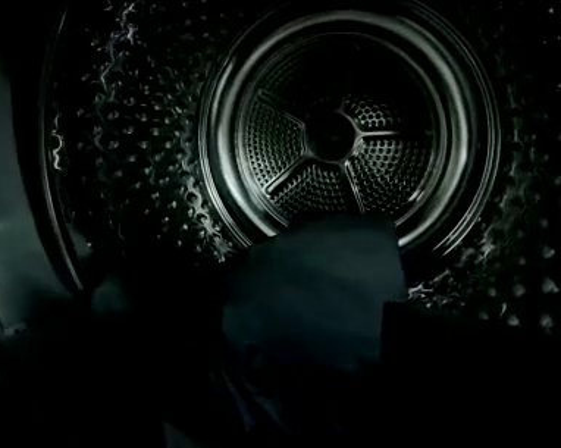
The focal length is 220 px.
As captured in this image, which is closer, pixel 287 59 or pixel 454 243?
pixel 454 243

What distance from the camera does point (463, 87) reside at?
0.258 meters

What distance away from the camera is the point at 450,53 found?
0.245 metres

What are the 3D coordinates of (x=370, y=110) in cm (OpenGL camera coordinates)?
(16.5, 20.1, -35.1)

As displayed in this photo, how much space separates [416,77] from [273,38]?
0.282 m

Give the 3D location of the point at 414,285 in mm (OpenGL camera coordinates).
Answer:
(240, -115, -362)

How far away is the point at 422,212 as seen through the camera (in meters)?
0.359

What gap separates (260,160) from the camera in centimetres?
46.3

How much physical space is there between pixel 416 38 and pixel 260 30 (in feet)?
0.965

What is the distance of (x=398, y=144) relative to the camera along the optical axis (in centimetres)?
35.2

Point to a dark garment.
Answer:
(315, 295)

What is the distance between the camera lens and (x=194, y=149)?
17.85 inches

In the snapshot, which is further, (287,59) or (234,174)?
(234,174)

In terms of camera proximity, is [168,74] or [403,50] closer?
[403,50]

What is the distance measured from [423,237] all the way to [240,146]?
41.4 centimetres

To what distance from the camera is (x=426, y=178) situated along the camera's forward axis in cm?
34.8

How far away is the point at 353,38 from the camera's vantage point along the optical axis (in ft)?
1.013

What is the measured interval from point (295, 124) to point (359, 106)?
12.6 centimetres
